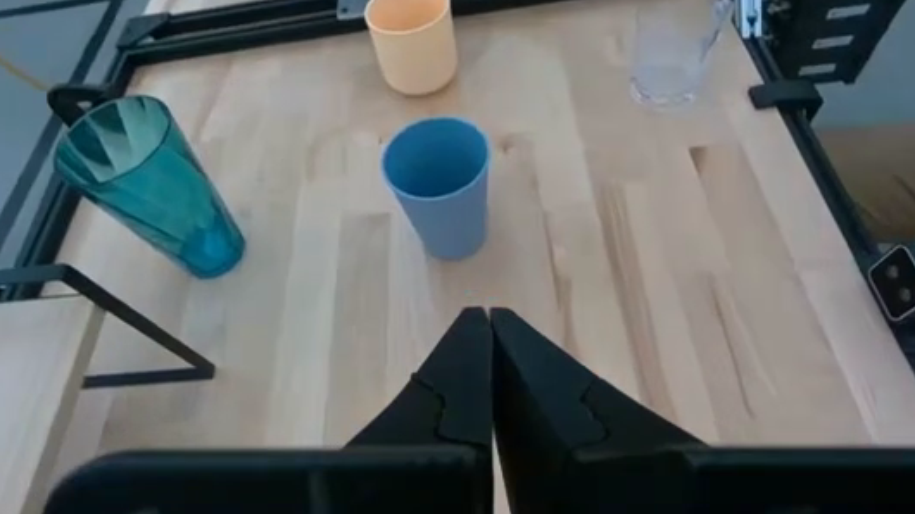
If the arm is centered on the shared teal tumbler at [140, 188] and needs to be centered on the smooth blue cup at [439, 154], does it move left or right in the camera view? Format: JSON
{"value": "right"}
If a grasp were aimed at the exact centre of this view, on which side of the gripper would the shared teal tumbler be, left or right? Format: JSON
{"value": "left"}
